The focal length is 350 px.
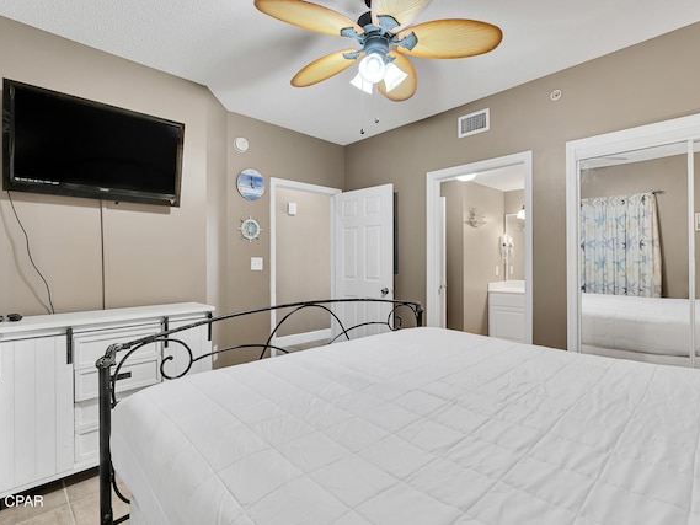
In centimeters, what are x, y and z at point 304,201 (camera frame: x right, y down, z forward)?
(-69, -93, 533)

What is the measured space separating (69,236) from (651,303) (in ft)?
12.6

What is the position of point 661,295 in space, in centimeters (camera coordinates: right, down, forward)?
(201, 21, 229)

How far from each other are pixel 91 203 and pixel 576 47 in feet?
11.1

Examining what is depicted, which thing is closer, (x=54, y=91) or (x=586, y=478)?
(x=586, y=478)

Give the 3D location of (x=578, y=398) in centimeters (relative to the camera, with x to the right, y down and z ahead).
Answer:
(76, 45, 117)

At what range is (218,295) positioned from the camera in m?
3.19

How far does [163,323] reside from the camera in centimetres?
227

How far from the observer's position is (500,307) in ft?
16.4

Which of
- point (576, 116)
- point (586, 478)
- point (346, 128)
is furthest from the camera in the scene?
point (346, 128)

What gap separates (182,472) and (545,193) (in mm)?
2858

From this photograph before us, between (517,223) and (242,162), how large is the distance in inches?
170

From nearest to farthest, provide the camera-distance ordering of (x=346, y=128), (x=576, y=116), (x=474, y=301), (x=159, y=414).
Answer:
(x=159, y=414)
(x=576, y=116)
(x=346, y=128)
(x=474, y=301)

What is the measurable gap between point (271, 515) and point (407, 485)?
10.9 inches

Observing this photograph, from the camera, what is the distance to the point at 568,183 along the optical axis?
2.58 meters

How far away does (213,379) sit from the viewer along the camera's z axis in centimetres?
138

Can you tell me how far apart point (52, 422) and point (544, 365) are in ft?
8.20

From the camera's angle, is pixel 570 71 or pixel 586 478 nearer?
pixel 586 478

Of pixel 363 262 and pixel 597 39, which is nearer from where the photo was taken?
pixel 597 39

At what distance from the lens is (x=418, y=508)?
0.66 metres

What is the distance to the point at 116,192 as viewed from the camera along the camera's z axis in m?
2.39

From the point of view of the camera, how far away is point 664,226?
89.7 inches

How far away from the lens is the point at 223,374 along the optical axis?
1.45m
